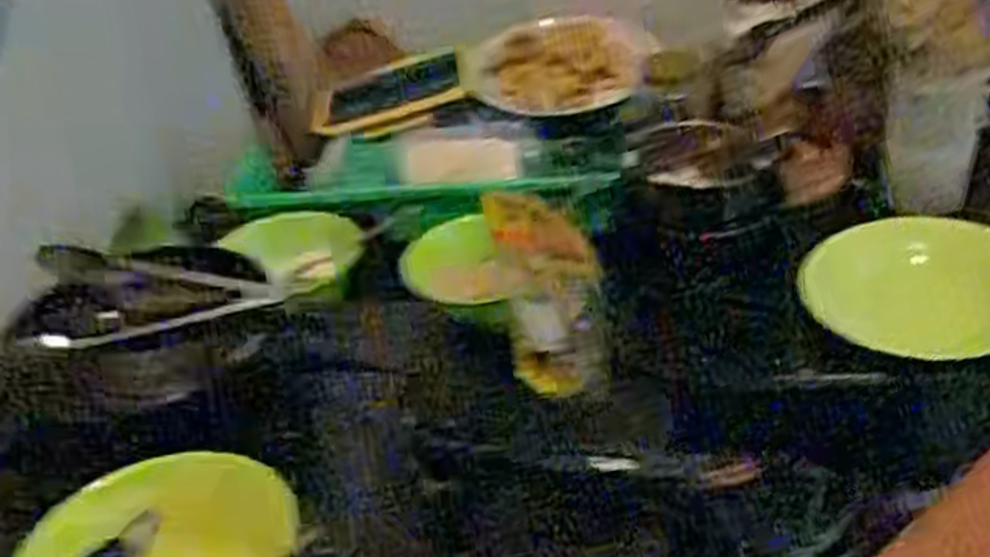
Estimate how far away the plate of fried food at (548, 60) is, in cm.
124.4
